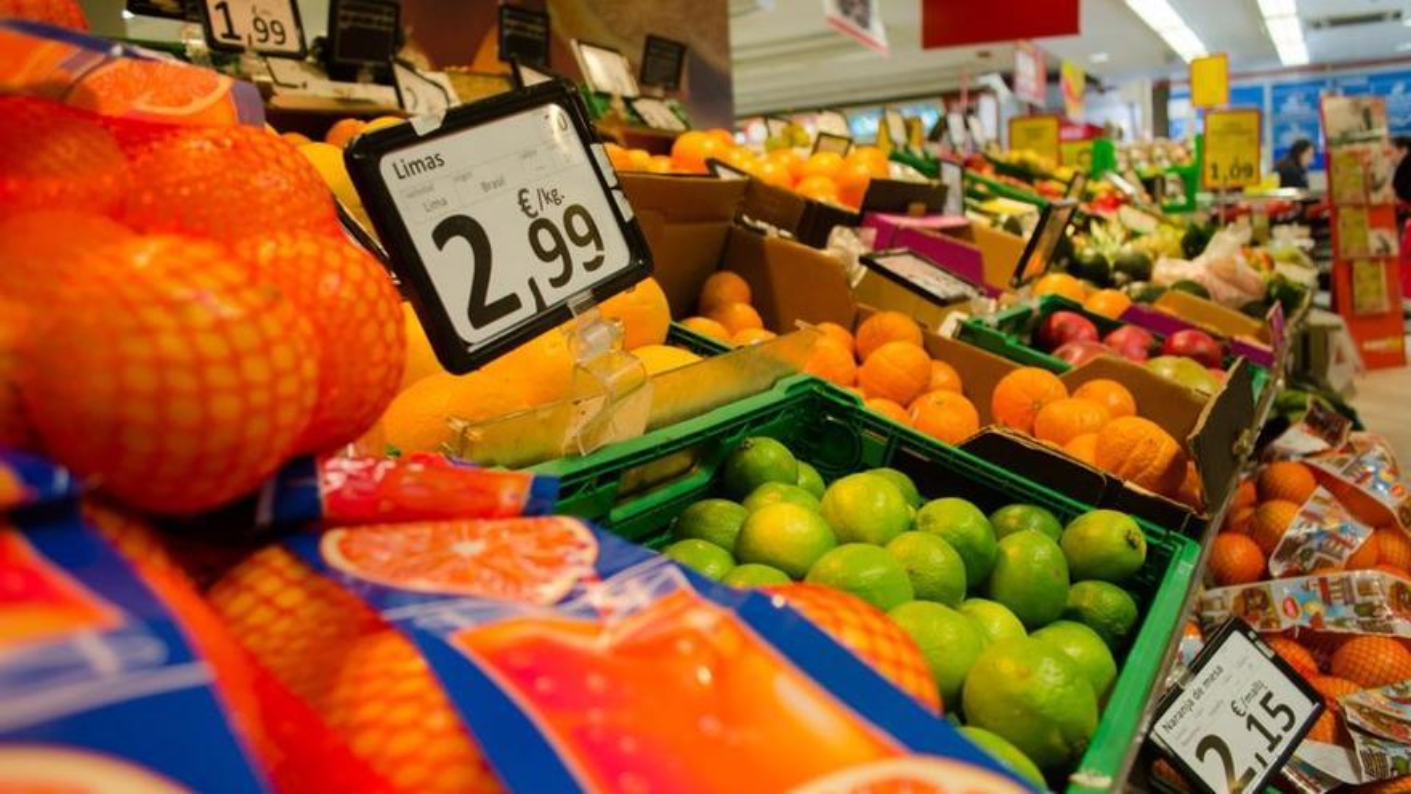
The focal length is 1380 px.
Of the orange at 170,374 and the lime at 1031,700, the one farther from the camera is the lime.
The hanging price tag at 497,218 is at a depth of 68 cm.
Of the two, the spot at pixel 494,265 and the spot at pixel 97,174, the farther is the spot at pixel 494,265.
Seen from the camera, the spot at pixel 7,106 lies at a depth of 45 cm.
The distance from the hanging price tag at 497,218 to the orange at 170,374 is 30 cm.
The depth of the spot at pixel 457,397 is 74 cm.
